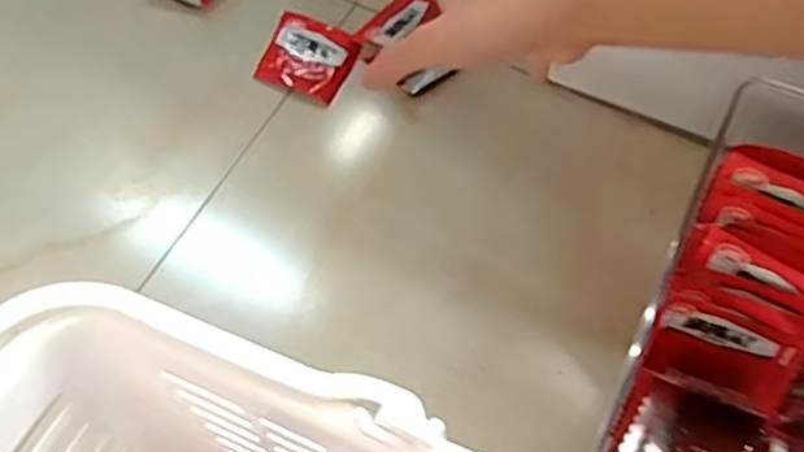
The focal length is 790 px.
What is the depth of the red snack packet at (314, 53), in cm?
59.4
